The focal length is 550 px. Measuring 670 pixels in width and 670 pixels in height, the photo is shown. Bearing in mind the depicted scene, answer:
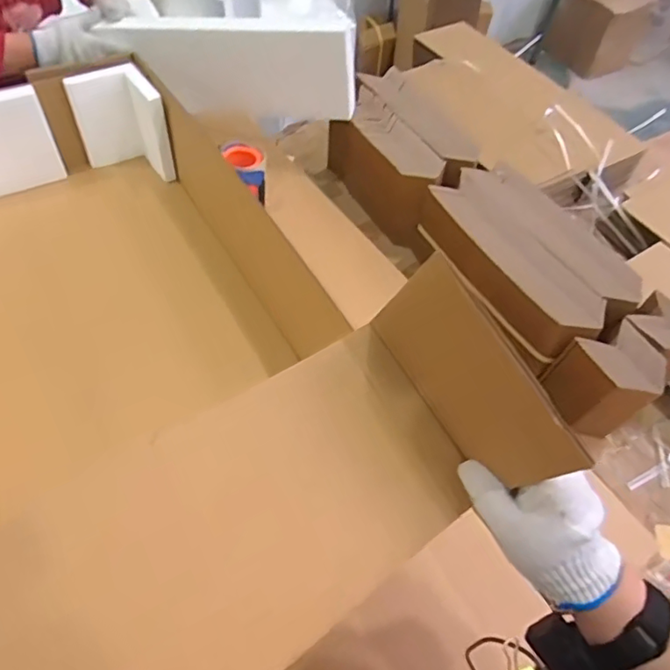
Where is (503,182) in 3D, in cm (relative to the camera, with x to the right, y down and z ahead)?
(28.9, -26.1, 94.4)

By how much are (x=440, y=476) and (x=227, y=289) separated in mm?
531

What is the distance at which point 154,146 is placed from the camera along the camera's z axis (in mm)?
963

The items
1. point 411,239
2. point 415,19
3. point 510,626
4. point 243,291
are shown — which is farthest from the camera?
point 415,19

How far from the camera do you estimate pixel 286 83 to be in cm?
103.6

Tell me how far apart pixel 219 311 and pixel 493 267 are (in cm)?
42.3

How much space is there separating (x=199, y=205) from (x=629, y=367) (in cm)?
71.5

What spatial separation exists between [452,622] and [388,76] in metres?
0.966

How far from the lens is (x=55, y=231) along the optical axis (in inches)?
36.50

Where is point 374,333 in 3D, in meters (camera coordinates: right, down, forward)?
(0.031, -0.001, 0.440)

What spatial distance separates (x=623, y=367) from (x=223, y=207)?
66.0 cm

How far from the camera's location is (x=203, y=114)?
1.140 metres

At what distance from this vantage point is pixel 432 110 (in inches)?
41.31

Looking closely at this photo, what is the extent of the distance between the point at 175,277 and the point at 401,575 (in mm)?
542

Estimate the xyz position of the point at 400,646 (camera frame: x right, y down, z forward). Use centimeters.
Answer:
(6.8, 32.4, 57.3)

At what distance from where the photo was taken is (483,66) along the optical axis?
128.8cm

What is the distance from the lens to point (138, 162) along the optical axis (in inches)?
39.88

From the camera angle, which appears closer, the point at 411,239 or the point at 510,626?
the point at 510,626

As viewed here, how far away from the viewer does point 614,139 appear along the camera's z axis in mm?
1076

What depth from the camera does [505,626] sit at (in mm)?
590

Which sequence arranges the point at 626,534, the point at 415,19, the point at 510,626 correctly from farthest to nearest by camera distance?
the point at 415,19 > the point at 626,534 > the point at 510,626

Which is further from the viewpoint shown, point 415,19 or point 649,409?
point 415,19

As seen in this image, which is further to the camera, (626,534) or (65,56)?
(65,56)
